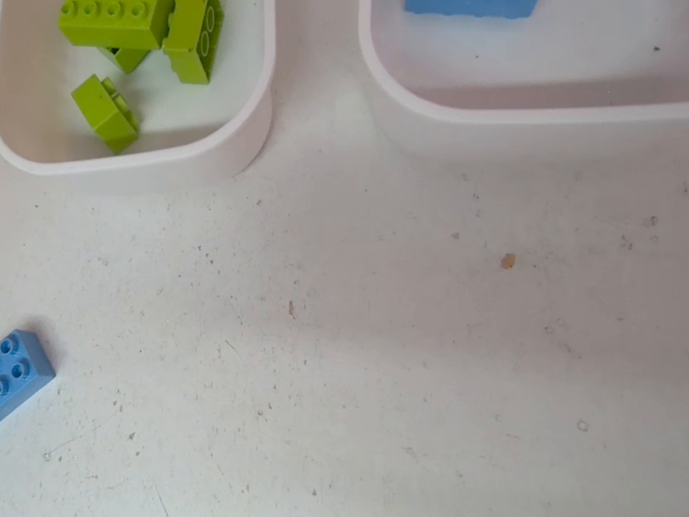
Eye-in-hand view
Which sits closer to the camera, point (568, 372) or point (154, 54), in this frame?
point (568, 372)

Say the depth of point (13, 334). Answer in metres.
0.240 metres

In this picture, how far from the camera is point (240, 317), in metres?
0.263 metres

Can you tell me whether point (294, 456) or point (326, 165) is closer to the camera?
point (294, 456)

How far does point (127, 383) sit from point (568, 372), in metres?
0.224 metres

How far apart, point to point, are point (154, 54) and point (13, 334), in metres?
0.192 metres

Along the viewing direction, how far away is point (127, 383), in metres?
0.253 metres

